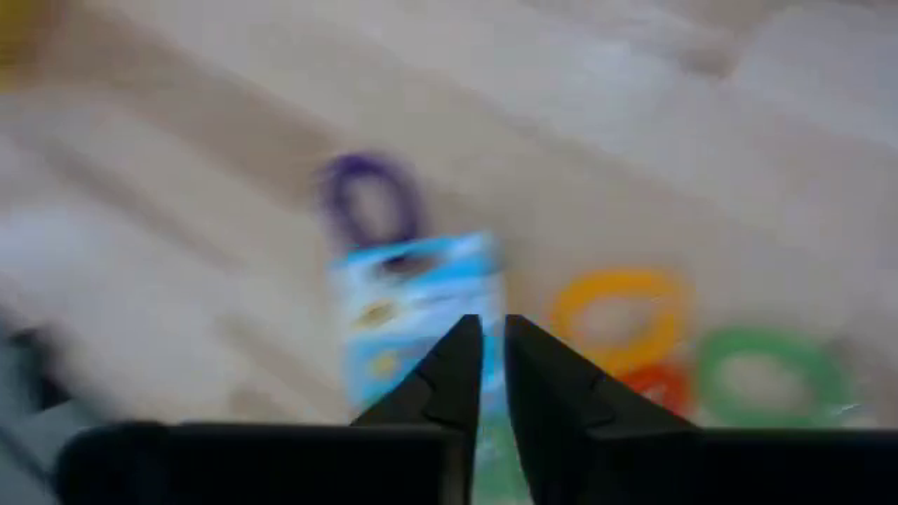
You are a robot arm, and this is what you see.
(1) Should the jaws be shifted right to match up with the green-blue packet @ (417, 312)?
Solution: Nope.
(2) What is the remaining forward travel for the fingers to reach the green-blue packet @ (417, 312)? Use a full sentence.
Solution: The gripper's remaining advance to be level with the green-blue packet @ (417, 312) is 0.077 meters.
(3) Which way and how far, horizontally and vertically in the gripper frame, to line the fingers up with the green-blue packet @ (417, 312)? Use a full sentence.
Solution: To center the green-blue packet @ (417, 312) on the tool axis, the gripper moves 0.024 meters to the left and 0.035 meters down.
